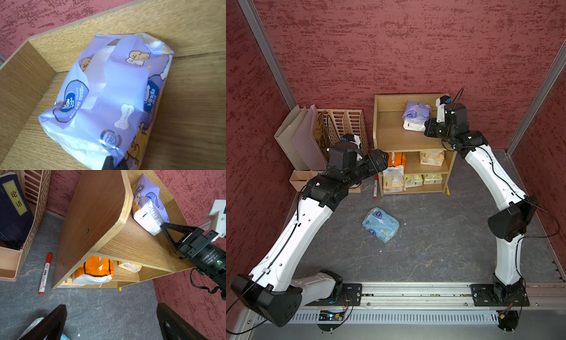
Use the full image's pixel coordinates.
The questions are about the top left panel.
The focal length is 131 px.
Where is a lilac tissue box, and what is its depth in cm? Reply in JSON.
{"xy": [111, 99], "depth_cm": 11.1}
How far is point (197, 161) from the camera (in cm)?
10.9
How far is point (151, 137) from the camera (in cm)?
13.5
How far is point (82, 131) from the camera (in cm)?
9.9
